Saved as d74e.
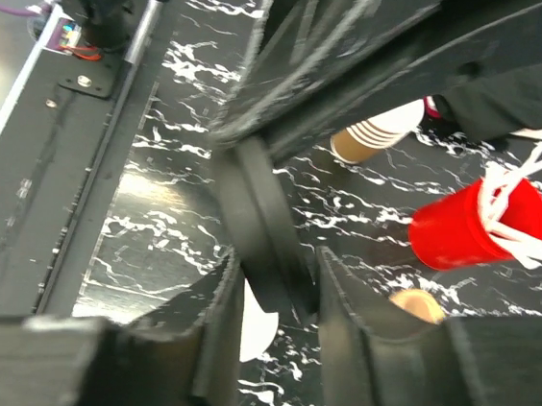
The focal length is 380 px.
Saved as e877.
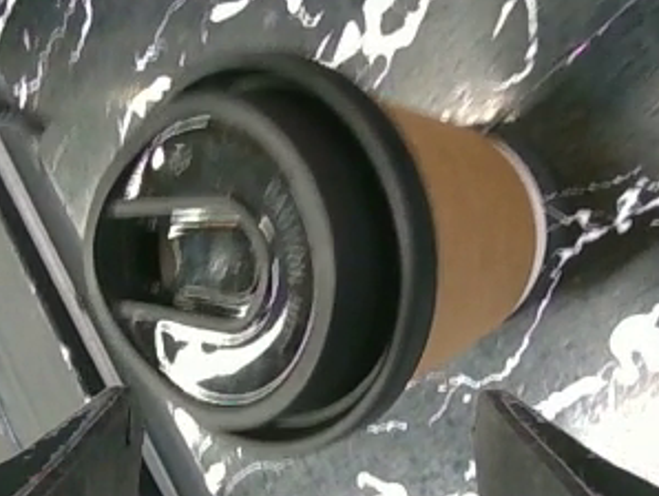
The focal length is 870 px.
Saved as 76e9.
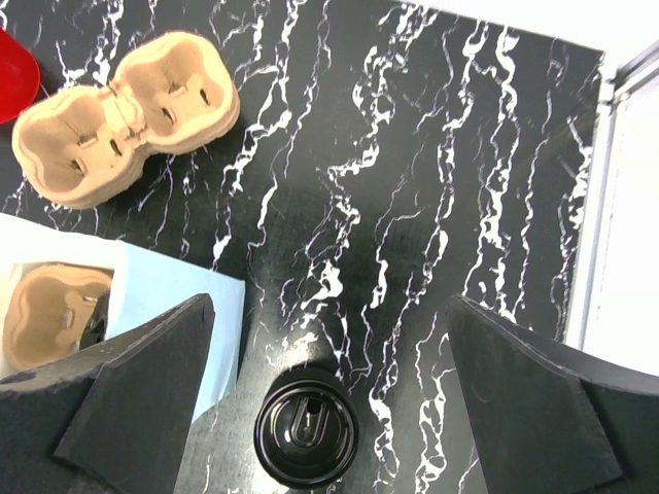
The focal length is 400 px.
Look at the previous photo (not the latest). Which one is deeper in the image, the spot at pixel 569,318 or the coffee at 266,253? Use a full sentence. Of the coffee at 266,253 and the spot at pixel 569,318, the more remote from the camera is the spot at pixel 569,318.
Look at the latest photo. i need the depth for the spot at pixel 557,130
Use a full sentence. The spot at pixel 557,130 sits 46.7 cm from the camera.
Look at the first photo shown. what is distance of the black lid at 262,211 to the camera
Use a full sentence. The distance from the camera to the black lid at 262,211 comes out to 11.7 cm.
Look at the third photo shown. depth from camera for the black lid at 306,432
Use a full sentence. Relative to the camera, the black lid at 306,432 sits at a depth of 34.9 cm.
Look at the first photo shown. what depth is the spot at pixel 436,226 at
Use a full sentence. As far as I can tell, the spot at pixel 436,226 is 50.6 cm from the camera.
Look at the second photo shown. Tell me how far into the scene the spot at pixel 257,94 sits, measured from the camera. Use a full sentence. The distance from the camera to the spot at pixel 257,94 is 17.6 cm.
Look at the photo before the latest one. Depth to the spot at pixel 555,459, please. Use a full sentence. From the lens, the spot at pixel 555,459 is about 10.7 cm away.
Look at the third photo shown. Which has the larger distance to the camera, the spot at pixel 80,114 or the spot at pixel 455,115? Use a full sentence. Of the spot at pixel 80,114 and the spot at pixel 455,115, the camera is farther from the spot at pixel 455,115.
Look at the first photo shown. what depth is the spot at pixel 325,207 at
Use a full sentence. The scene depth at the spot at pixel 325,207 is 56.1 cm.
